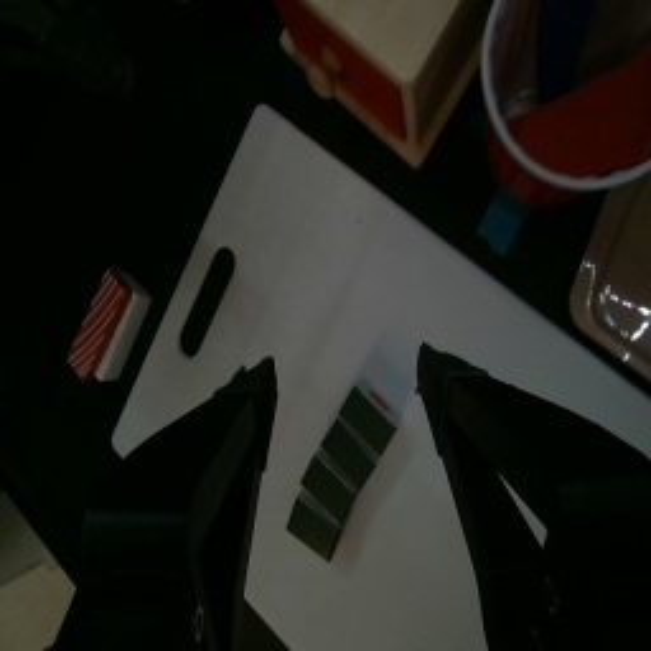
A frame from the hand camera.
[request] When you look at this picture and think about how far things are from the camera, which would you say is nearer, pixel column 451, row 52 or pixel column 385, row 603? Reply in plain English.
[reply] Should be pixel column 451, row 52.
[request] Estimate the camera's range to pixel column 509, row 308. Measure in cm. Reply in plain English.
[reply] I'd estimate 29.5 centimetres.
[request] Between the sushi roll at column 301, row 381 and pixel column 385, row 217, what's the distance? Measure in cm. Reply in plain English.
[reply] I don't see the sushi roll anywhere in the frame.
